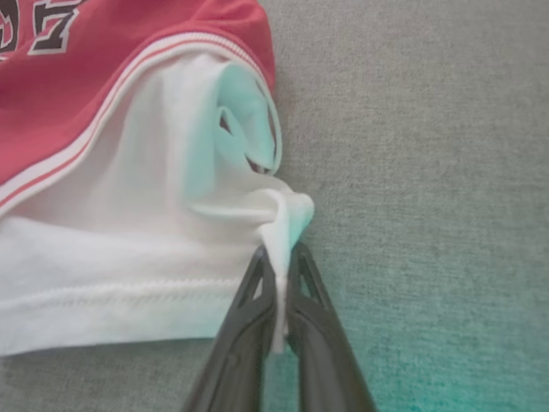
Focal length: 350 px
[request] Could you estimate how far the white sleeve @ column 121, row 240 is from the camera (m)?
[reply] about 0.112 meters
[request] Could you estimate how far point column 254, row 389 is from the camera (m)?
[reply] about 0.063 meters
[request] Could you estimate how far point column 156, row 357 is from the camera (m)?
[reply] about 0.102 meters
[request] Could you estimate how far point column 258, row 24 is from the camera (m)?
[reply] about 0.145 meters
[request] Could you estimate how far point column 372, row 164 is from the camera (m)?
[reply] about 0.130 meters
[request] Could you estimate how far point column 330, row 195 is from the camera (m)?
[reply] about 0.124 meters
